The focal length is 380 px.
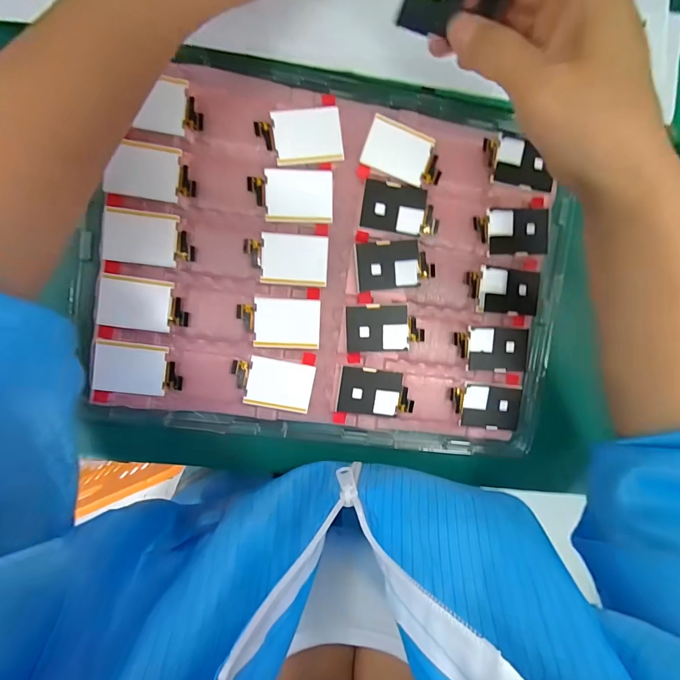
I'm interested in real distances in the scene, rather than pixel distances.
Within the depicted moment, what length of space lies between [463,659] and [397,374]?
0.177 metres

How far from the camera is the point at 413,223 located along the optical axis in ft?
0.909

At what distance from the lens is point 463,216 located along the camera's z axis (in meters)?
0.286

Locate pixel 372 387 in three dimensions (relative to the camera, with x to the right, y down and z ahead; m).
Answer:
(0.024, 0.035, 0.285)

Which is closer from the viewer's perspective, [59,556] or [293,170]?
[59,556]

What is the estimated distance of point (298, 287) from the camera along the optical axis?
0.918 ft

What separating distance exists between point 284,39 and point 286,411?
24.7 centimetres

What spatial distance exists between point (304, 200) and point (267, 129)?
51 mm

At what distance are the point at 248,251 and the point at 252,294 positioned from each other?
0.098 feet

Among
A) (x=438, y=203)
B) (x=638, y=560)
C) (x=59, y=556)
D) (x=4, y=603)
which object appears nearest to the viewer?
(x=4, y=603)

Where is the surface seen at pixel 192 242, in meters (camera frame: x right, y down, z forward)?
(-0.101, -0.066, 0.261)

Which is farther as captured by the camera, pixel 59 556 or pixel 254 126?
pixel 254 126

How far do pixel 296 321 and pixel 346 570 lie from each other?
0.521 ft

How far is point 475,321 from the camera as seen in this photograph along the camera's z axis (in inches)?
11.77

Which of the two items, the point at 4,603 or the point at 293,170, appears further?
the point at 293,170

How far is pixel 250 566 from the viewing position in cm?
19.1

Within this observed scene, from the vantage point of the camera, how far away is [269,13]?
0.230 meters

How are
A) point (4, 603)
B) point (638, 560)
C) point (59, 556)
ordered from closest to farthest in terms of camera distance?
1. point (4, 603)
2. point (59, 556)
3. point (638, 560)

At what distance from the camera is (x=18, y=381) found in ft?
0.551

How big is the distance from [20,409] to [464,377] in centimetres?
27.2

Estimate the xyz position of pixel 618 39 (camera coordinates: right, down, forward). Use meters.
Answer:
(0.112, -0.120, 0.153)

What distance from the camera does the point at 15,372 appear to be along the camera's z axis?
0.167m

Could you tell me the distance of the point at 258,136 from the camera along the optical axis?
25.7cm
